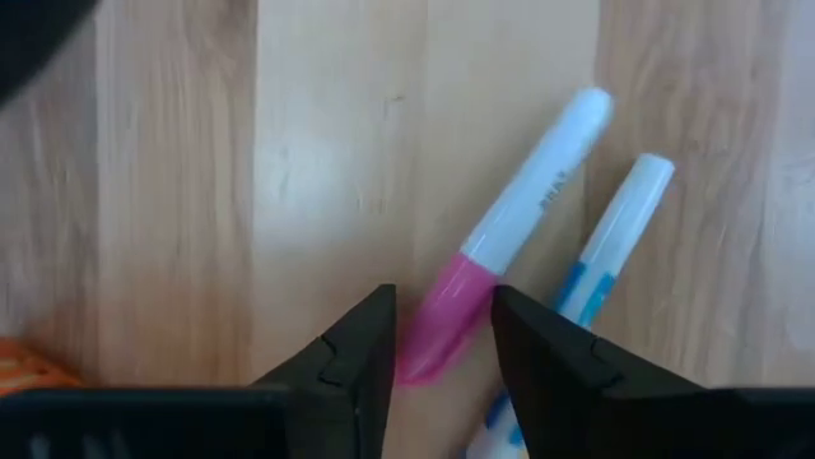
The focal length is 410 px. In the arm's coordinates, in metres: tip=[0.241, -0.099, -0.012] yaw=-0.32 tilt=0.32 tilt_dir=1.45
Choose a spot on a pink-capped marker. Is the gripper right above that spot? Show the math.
Pink-capped marker: at (511, 236)
Spot straight below the gripper: (448, 305)
Error right in the image ~ 0.015 m
Error up in the image ~ 0.019 m
Image right, in the arm's axes = (cos(yaw), sin(yaw)) = (cos(-0.32), sin(-0.32)) = (0.949, -0.315)
Image up, in the arm's axes = (-sin(yaw), cos(yaw)) = (0.315, 0.949)
Move = error right * image right + error up * image up = 0.015 * (0.949, -0.315) + 0.019 * (0.315, 0.949) = (0.020, 0.013) m
Target = tip + move = (0.241, -0.099) + (0.020, 0.013) = (0.261, -0.086) m
Distance to move = sqrt(0.020**2 + 0.013**2) = 0.024 m
Lined up (within 0.02 m)? 0.024 >= 0.02, so no
